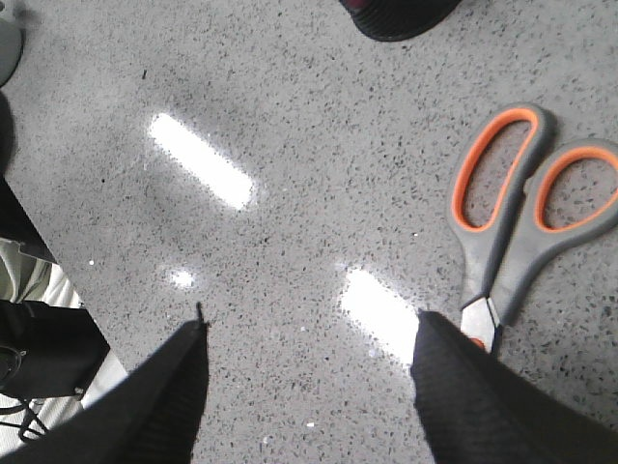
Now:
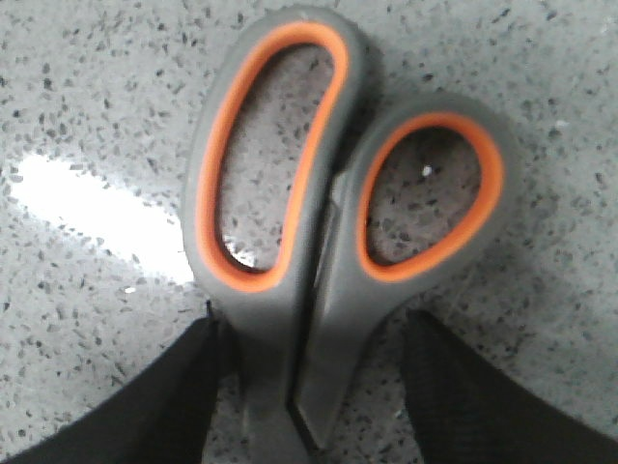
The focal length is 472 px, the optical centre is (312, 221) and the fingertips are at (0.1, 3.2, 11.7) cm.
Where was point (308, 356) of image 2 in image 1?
[499, 274]
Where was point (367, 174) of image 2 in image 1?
[544, 177]
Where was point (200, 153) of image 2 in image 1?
[459, 170]
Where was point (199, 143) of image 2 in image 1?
[459, 165]
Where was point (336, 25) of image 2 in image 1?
[534, 109]
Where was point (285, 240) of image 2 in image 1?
[495, 208]
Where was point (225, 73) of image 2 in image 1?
[476, 134]
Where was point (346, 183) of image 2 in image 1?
[532, 181]
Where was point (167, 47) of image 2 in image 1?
[453, 126]
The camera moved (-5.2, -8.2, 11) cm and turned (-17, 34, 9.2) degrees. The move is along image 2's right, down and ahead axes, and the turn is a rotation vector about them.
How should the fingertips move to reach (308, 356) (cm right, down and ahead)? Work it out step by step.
Same point in image 1: (499, 274)
Lens distortion: small
With the camera's turn undone = (499, 274) rotated by (17, -34, -9.2) degrees = (202, 123)
Parallax in y = 123 - 356 = -233 px
Pixels from centre = 123 - 221 = -98 px
Depth = (focal length * move down - pixels from centre * move ahead) / parallax = (472 * (-8.2) - (-98) * 11) / (-233) = (-3870.4 - (-1078)) / (-233) = -2792.4 / (-233) = 12.0 cm
Right of the camera = (x - centre x) * depth / focal length = (308 - 312) * 12.0 / 472 = -0.1 cm
Down from the camera = (y - centre y) * depth / focal length = (356 - 221) * 12.0 / 472 = 3.4 cm
Offset = (right, down, depth) - fingertips = (-0.1, 3.4, 12.0) - (0.1, 3.2, 11.7) = (-0.2, 0.2, 0.3) cm
Would the fingertips close on that exact spot? yes
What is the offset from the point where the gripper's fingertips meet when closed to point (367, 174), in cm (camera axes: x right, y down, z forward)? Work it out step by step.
Same point in image 1: (544, 177)
Lens distortion: small
With the camera's turn undone = (544, 177) rotated by (17, -34, -9.2) degrees = (231, 21)
Parallax in y = 21 - 174 = -153 px
Pixels from centre = 21 - 221 = -200 px
Depth = (focal length * move down - pixels from centre * move ahead) / parallax = (472 * (-8.2) - (-200) * 11) / (-153) = (-3870.4 - (-2200)) / (-153) = -1670.4 / (-153) = 10.9 cm
Right of the camera = (x - centre x) * depth / focal length = (367 - 312) * 10.9 / 472 = 1.3 cm
Down from the camera = (y - centre y) * depth / focal length = (174 - 221) * 10.9 / 472 = -1.1 cm
Offset = (right, down, depth) - fingertips = (1.3, -1.1, 10.9) - (0.1, 3.2, 11.7) = (1.2, -4.3, -0.8) cm
Would the fingertips close on that exact spot? no
